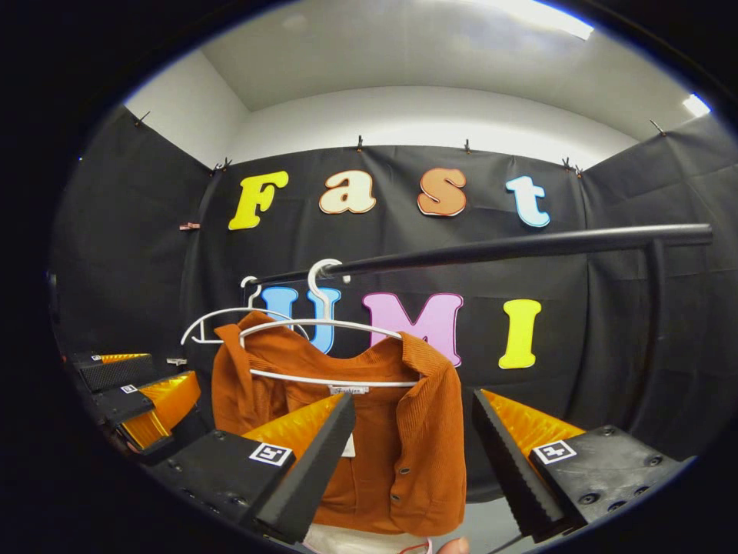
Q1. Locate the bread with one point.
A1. The camera can't see the bread from here.

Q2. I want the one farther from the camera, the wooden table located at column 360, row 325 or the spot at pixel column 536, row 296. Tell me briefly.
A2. This photo doesn't show any wooden table.

